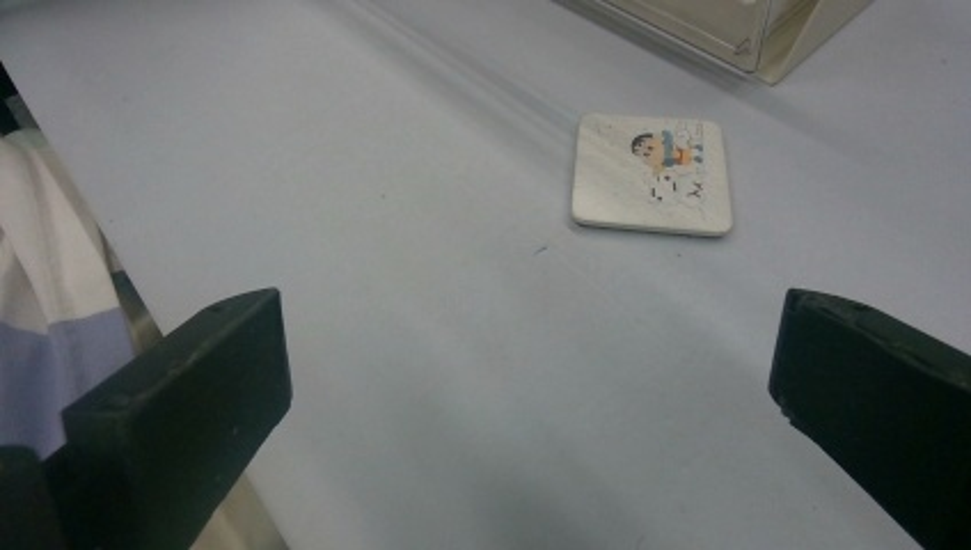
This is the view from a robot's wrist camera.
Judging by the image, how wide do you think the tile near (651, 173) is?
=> 57mm.
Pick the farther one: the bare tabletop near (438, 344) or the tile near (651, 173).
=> The tile.
